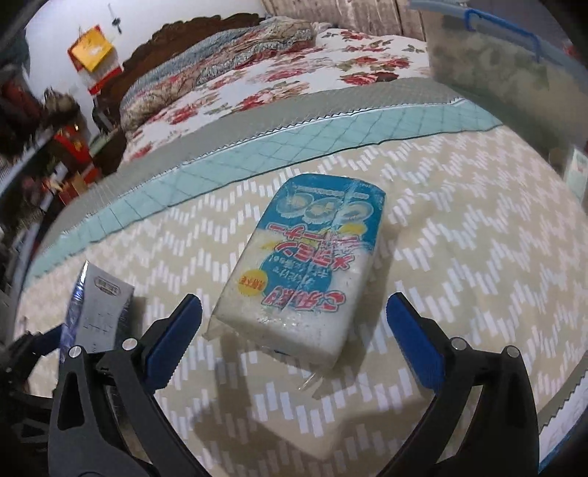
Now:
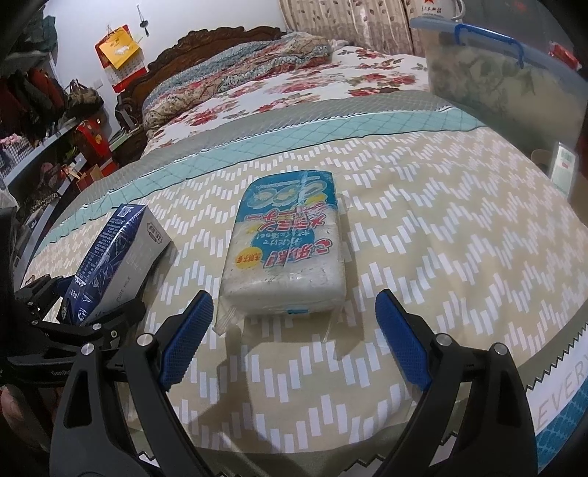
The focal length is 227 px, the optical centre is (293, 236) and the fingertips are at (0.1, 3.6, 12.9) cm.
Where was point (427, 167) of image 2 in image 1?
[462, 190]
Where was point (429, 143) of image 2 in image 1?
[454, 150]
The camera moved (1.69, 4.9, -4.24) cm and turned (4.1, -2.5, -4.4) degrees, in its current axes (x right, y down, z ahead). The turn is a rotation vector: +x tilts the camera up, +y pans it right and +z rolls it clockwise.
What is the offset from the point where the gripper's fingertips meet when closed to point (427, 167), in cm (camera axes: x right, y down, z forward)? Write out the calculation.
Same point in image 1: (462, 190)
Lens distortion: too large to triangulate
Depth by eye ≈ 18.3 cm
Right of the camera ≈ 12.8 cm
Down from the camera ≈ -6.5 cm
Offset = (right, down, depth) - fingertips = (12.8, -6.5, 18.3) - (0.1, 3.6, 12.9) = (12.7, -10.1, 5.4) cm
Would closing now pinch that exact spot? no
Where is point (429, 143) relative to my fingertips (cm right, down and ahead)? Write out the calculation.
Same point in image 1: (454, 150)
Lens distortion: too large to triangulate
Depth by eye ≈ 21.7 cm
Right of the camera ≈ 16.1 cm
Down from the camera ≈ -11.0 cm
Offset = (right, down, depth) - fingertips = (16.1, -11.0, 21.7) - (0.1, 3.6, 12.9) = (16.0, -14.6, 8.8) cm
Would closing now pinch that exact spot? no
